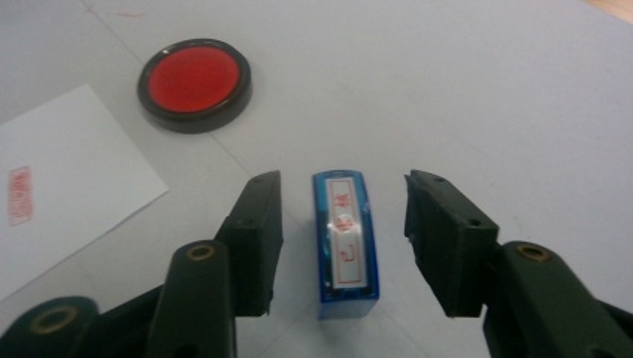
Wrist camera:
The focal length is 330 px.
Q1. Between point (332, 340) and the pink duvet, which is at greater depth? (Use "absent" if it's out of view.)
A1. absent

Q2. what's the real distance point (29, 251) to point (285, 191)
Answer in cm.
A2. 13.1 cm

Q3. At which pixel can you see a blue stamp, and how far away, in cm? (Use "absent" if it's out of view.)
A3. (345, 246), 10.6 cm

